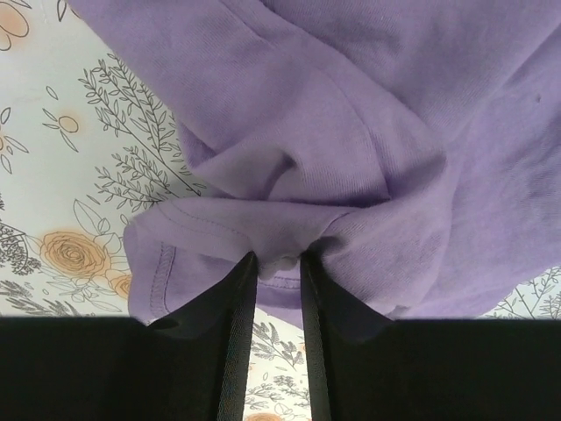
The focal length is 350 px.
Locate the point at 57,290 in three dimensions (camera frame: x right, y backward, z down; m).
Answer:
(-0.150, -0.229, 0.051)

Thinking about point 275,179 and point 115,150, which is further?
point 115,150

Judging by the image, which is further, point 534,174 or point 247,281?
point 534,174

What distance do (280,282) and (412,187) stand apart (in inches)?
4.49

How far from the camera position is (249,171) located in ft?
0.379

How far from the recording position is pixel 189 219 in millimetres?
145

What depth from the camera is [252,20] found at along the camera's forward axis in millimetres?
105

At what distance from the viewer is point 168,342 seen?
4.3 centimetres

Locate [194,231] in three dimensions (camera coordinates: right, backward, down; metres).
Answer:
(-0.037, -0.148, 0.008)

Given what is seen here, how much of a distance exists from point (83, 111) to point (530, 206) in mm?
212

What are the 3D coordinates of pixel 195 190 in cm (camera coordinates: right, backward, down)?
(-4.4, -18.0, -1.2)

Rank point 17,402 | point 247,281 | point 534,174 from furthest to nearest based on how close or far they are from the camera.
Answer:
1. point 534,174
2. point 247,281
3. point 17,402

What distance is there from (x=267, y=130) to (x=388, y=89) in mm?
44

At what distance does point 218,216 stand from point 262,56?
6.1 centimetres

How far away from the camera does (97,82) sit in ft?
0.481

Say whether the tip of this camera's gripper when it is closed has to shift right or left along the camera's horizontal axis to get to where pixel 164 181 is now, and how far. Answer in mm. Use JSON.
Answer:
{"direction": "left", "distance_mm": 59}

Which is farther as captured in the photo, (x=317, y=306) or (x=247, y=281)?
(x=247, y=281)

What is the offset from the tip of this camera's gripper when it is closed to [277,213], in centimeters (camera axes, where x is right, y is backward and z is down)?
(0.0, 2.9, -1.9)

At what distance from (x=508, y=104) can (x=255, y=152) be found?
11.3 cm

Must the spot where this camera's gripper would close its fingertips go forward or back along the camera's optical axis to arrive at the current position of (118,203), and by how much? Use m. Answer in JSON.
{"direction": "forward", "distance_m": 0.036}

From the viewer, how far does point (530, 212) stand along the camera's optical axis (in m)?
0.163

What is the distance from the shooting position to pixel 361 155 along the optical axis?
0.352 feet

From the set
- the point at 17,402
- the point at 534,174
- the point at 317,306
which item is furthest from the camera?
the point at 534,174

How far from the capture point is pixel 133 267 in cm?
17.4

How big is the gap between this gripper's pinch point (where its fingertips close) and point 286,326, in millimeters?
121

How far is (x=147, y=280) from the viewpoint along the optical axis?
169 mm

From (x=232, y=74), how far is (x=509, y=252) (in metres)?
0.161
